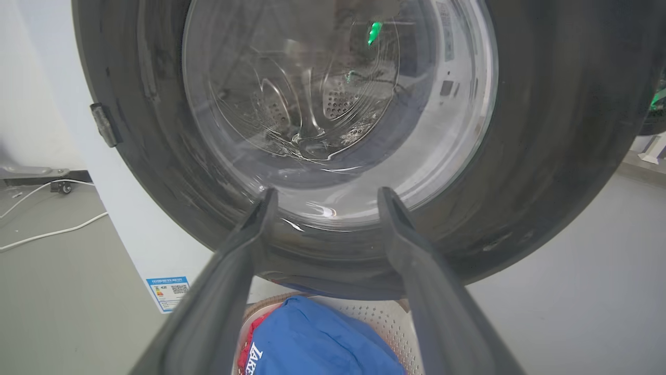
pixel (515, 332) depth (from camera) = 562mm
pixel (369, 35) depth from viewpoint = 333mm
pixel (125, 271) range from camera = 626mm
depth to pixel (364, 160) = 410mm
